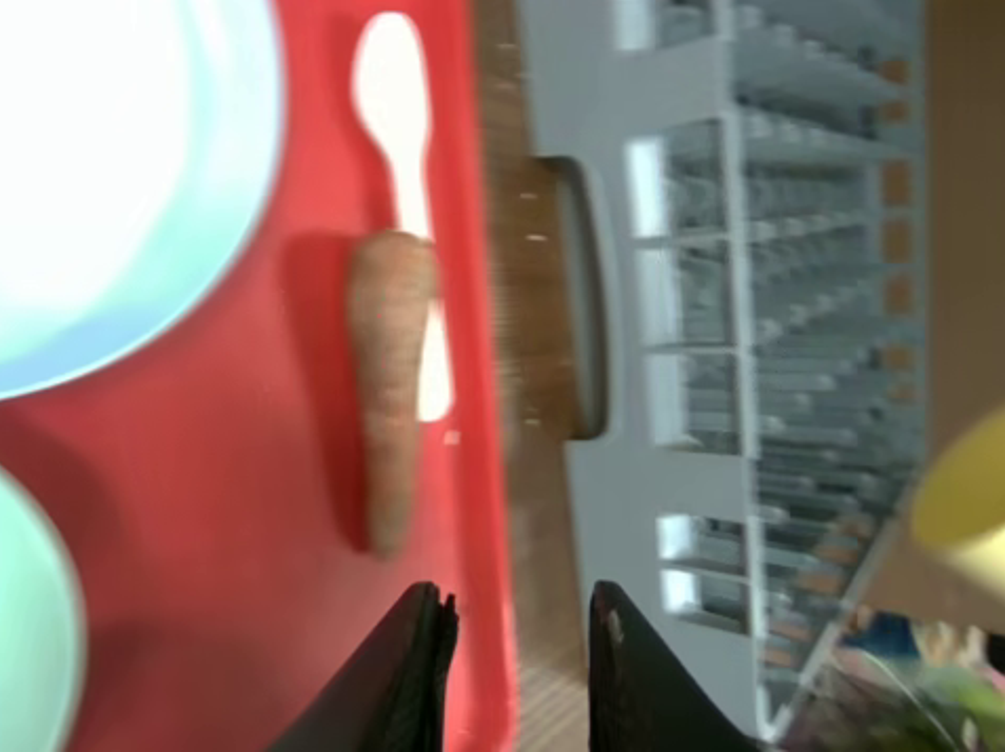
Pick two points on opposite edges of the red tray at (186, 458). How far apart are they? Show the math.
True size ≈ 17.0 cm
Edges: (29, 397), (491, 364)
Apparent size = sqrt((491 - 29)^2 + (397 - 364)^2) = 463 px
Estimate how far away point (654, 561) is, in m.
0.37
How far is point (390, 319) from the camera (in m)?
0.24
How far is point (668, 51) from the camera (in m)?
0.29
